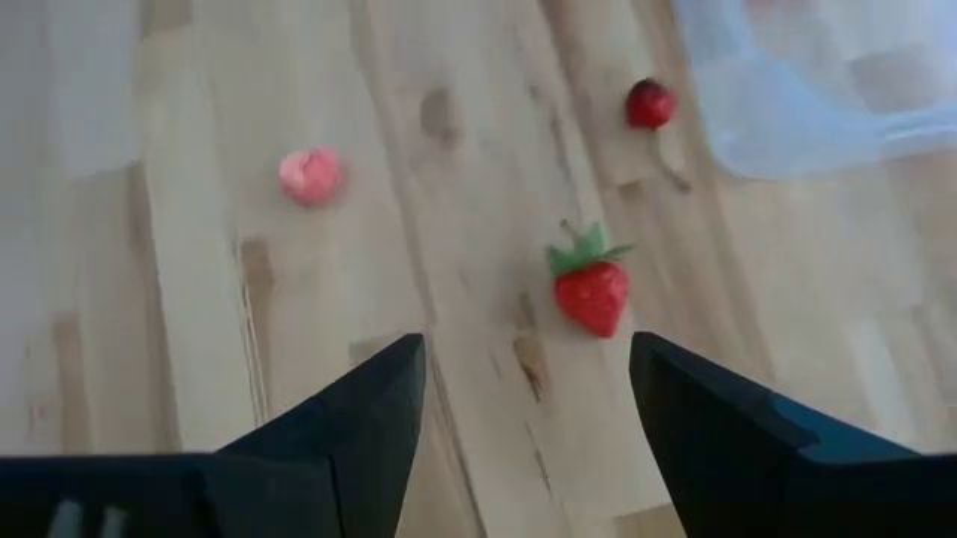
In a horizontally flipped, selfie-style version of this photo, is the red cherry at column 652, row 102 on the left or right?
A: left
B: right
A: left

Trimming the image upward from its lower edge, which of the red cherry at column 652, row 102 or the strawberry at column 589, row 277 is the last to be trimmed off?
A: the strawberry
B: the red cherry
B: the red cherry

